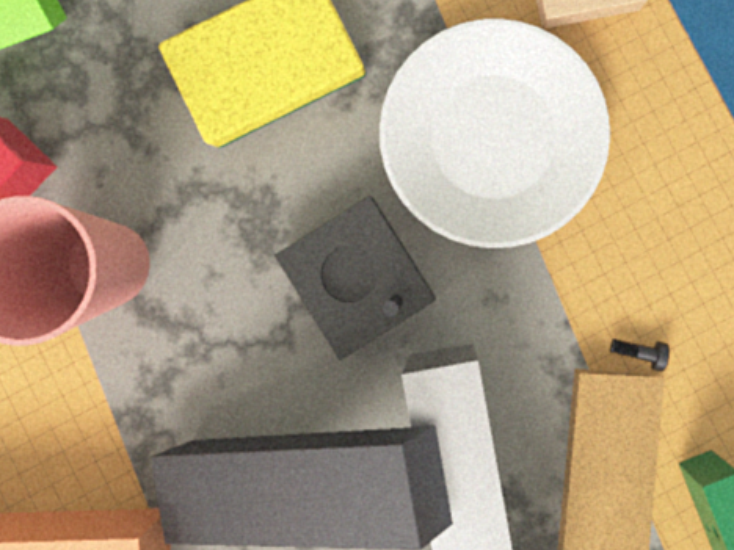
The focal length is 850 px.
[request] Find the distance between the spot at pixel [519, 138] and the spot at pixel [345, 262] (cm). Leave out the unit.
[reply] 14
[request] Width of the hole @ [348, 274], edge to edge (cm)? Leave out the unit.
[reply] 3
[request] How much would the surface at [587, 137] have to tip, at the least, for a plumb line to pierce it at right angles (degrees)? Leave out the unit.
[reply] 35
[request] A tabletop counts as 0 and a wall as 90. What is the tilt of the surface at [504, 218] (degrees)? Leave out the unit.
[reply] 34
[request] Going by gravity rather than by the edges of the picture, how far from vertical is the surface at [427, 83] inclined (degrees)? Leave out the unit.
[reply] 56
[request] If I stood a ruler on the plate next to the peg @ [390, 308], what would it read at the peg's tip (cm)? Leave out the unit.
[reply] 5
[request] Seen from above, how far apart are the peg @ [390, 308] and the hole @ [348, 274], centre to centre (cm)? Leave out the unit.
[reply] 3
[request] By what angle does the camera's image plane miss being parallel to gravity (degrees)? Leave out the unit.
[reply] 84
